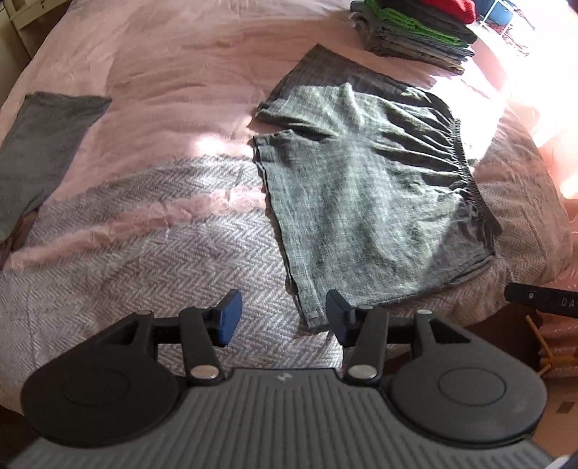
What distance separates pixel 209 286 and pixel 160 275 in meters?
0.058

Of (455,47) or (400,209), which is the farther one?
(455,47)

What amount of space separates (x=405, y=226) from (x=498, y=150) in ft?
1.171

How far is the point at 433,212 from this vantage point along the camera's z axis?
1.115 ft

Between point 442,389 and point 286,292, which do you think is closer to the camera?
point 442,389

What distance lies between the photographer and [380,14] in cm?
45.2

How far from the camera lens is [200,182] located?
334 millimetres

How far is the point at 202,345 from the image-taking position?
7.3 cm

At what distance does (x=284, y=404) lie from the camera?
0.051 meters

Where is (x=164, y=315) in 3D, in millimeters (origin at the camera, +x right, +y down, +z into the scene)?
(-122, 85, 249)

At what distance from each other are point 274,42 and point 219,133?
30.8 centimetres

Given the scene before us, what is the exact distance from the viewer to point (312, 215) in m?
0.333

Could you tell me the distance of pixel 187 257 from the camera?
11.02 inches

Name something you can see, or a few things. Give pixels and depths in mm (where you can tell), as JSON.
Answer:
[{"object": "herringbone throw", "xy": [144, 252], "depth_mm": 282}, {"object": "flat grey garment", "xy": [39, 152]}, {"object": "gathered waistband", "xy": [466, 169], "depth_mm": 395}, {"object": "bed", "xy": [173, 72], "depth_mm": 421}]

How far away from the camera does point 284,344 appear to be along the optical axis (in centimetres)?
25.3

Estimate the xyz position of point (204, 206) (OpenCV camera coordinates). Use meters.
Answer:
(-0.096, -0.032, 0.317)

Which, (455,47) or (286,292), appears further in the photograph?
(455,47)

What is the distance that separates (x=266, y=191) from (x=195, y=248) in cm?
11.6
